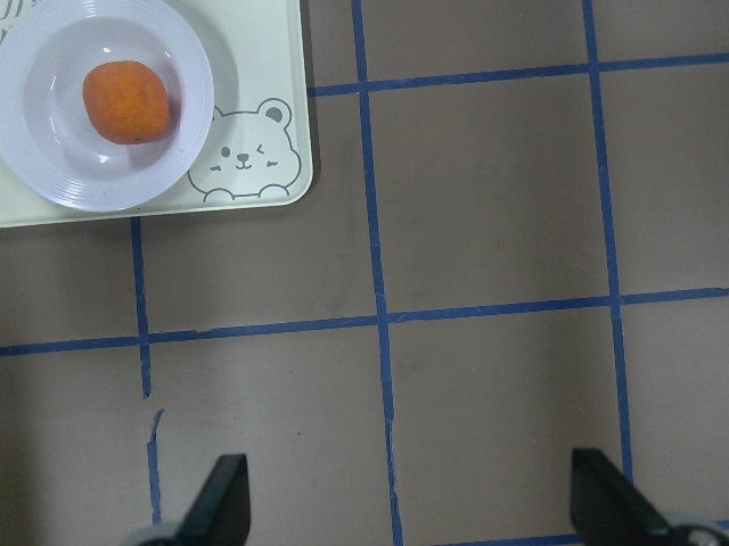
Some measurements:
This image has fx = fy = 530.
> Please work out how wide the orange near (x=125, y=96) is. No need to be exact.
It's about 3 inches across.
